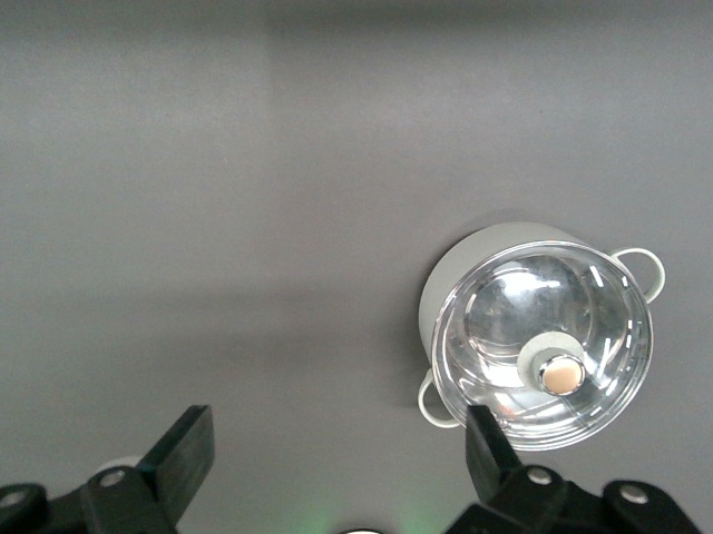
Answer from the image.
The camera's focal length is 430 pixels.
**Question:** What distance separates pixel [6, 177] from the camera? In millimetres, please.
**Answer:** Approximately 571 mm

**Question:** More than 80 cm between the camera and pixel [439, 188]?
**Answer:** Nope

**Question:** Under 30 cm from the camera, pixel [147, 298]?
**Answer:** Nope

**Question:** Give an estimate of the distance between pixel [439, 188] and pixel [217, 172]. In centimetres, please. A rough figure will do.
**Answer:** Approximately 29 cm

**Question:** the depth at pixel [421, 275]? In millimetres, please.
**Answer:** Approximately 591 mm

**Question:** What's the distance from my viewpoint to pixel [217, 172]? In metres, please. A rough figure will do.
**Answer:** Approximately 0.56 m

